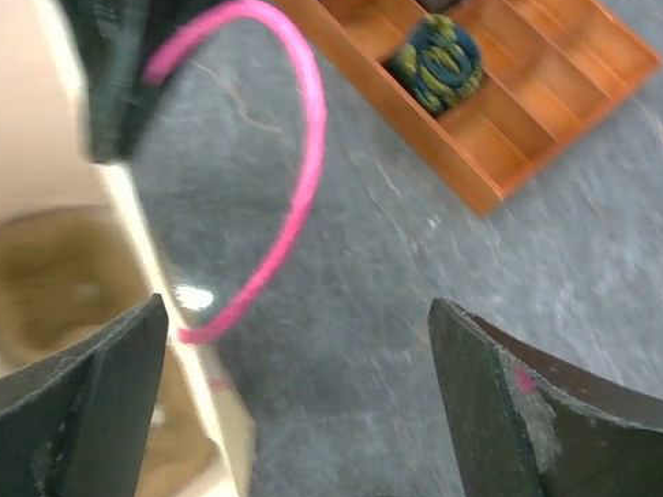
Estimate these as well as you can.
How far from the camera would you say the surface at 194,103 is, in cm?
51.1 cm
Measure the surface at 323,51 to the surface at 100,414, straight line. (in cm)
51.2 cm
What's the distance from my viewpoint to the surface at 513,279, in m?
0.502 m
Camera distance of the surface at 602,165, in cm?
56.3 cm
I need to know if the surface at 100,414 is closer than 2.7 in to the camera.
no
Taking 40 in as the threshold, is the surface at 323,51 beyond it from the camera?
no
